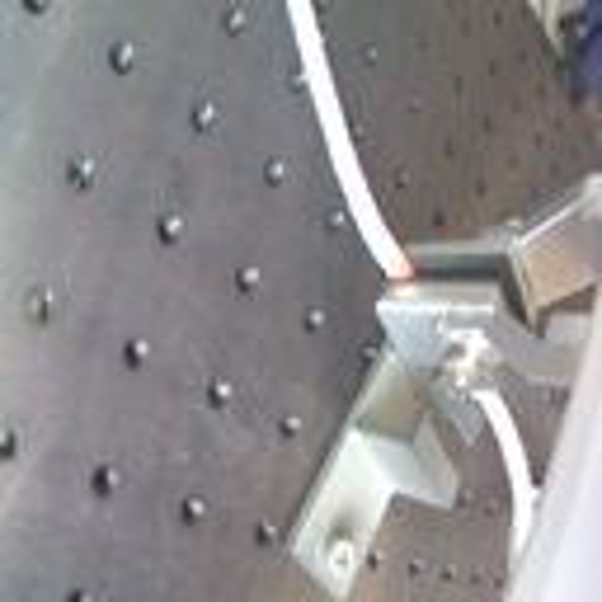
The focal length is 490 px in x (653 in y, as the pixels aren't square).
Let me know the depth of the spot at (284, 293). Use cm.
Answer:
13.6
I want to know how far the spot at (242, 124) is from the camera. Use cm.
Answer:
12.8
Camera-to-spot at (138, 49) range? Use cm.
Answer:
11.0
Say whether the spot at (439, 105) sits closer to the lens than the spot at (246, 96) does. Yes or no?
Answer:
no
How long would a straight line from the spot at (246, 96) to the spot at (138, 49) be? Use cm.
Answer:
3.1
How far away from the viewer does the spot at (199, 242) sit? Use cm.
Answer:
12.0
